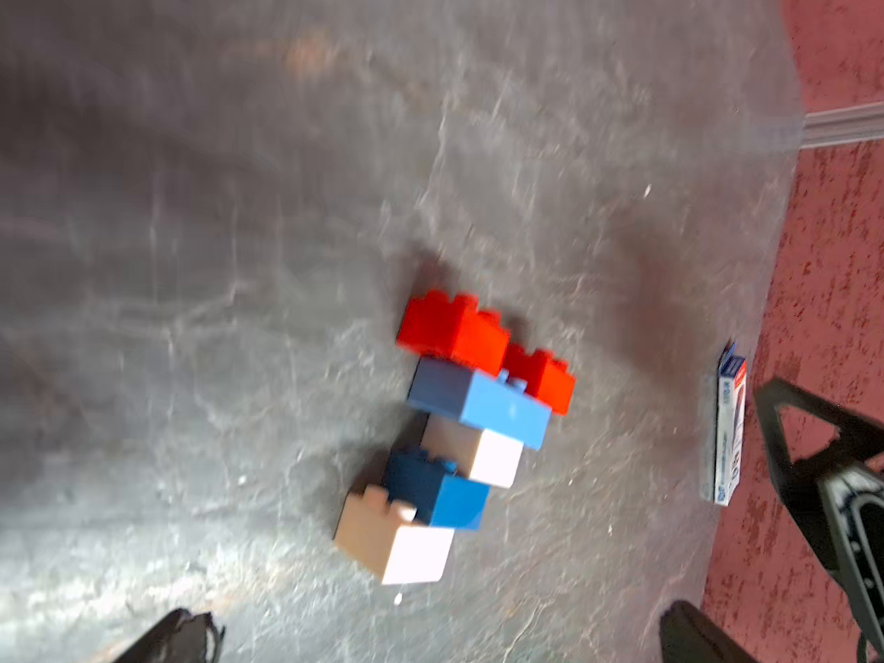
How far would my fingertips travel in a straight line to get to the white tail brick at pixel [395, 541]?
A: 7.3 cm
B: 4.5 cm
A
How far would my fingertips travel in a straight line to get to the long blue brick at pixel [478, 399]?
A: 4.8 cm
B: 20.6 cm
C: 9.9 cm
C
